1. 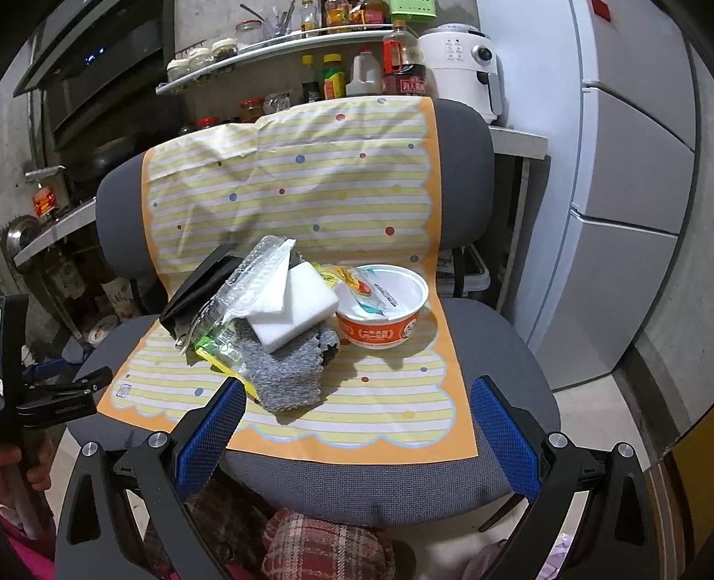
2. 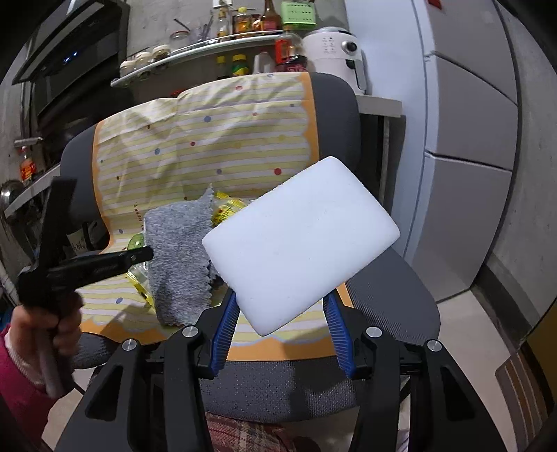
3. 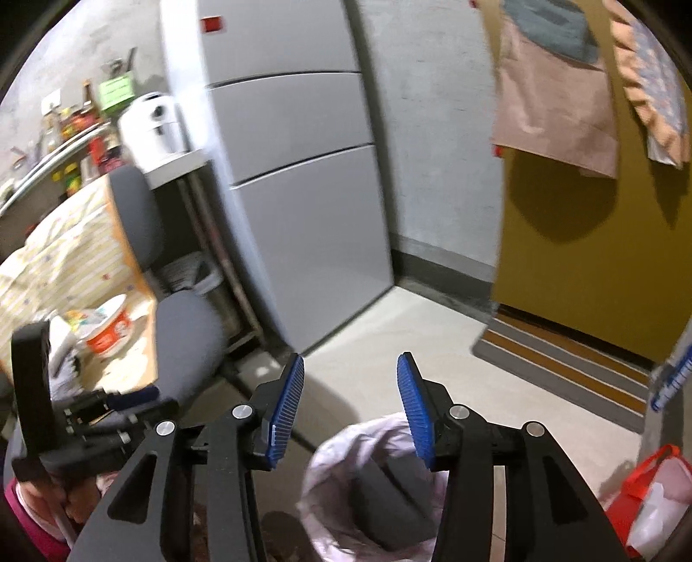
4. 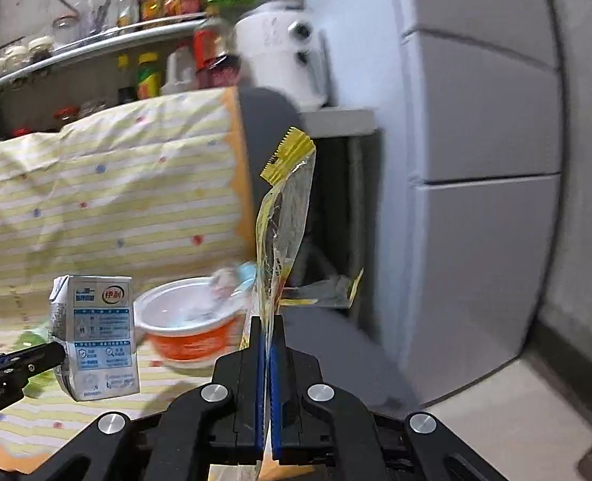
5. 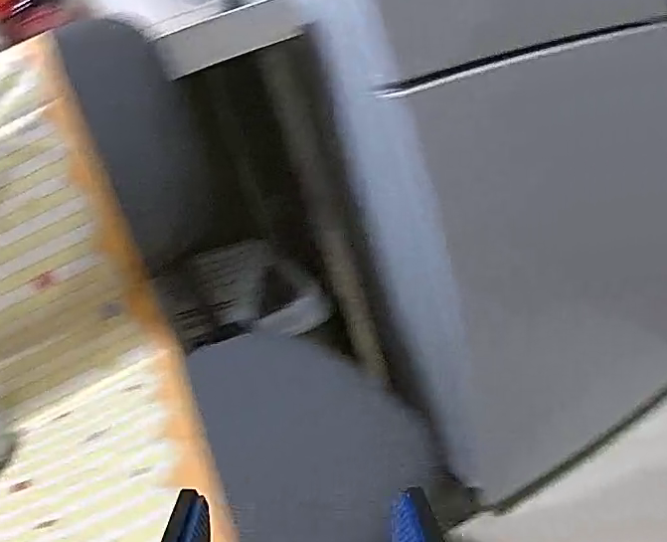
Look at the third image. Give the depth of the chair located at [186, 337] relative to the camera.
Around 348mm
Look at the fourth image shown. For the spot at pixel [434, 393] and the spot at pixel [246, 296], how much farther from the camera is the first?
Around 372mm
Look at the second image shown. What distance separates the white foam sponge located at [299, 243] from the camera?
Around 117mm
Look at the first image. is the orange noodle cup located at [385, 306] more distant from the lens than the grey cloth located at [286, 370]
Yep
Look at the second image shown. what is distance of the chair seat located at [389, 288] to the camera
Around 271mm
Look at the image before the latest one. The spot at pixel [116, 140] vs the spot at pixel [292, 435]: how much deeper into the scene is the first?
Around 372mm
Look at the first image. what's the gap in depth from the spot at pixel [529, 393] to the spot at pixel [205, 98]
Around 401mm
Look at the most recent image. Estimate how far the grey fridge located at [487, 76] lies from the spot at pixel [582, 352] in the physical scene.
Around 406mm
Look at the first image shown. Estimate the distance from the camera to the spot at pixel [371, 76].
Around 627mm
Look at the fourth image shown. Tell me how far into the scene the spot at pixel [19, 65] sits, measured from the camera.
Around 592mm
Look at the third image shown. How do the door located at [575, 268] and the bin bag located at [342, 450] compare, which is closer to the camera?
The bin bag
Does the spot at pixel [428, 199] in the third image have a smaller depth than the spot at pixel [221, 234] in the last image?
Yep
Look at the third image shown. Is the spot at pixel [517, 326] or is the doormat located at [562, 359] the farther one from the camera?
The spot at pixel [517, 326]
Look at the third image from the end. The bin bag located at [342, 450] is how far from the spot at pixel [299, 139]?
Around 720mm
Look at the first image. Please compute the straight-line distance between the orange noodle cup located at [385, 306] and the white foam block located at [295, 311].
Around 115mm
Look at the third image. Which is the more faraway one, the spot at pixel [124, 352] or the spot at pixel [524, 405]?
The spot at pixel [524, 405]
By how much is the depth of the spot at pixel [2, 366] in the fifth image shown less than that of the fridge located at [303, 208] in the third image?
182mm
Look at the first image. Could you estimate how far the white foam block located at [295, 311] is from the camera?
Around 309mm
